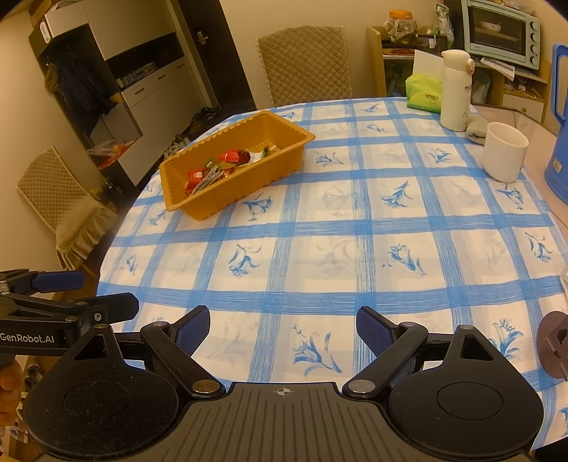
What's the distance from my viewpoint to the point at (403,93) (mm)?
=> About 1099 millimeters
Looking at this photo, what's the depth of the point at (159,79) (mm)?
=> About 2113 millimeters
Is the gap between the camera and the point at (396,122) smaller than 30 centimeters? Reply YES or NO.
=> NO
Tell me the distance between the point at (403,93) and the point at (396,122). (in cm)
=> About 83.7 centimeters
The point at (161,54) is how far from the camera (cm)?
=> About 217.8 centimeters
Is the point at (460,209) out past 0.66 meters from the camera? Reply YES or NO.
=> NO
